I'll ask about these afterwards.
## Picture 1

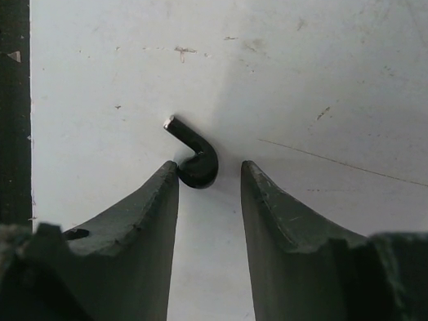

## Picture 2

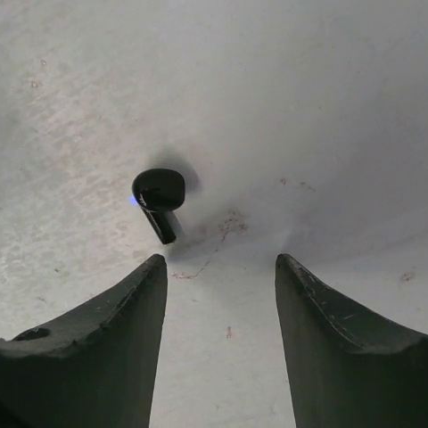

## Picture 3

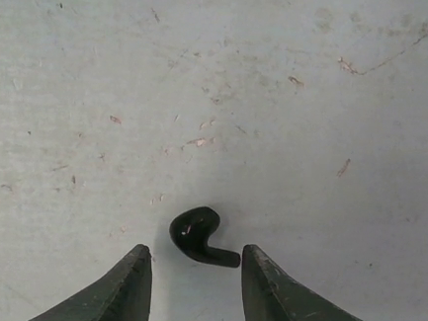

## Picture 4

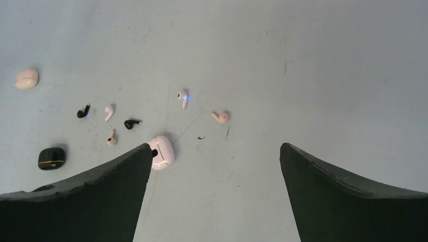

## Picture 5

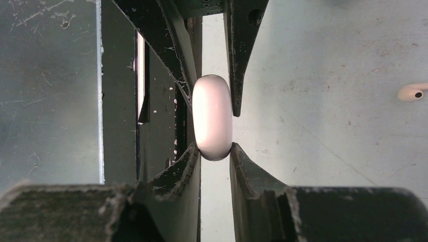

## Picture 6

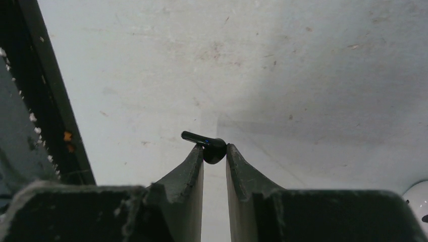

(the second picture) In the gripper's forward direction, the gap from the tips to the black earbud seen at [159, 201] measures 0.8 centimeters.
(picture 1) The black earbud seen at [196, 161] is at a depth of 14.8 centimeters.
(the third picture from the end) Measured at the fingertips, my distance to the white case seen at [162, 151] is 22.2 centimeters.
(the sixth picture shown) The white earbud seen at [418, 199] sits 17.4 centimeters from the camera.
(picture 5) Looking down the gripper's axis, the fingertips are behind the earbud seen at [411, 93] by 6.4 centimeters.
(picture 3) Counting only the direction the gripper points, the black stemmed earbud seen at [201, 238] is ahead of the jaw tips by 0.8 centimeters.
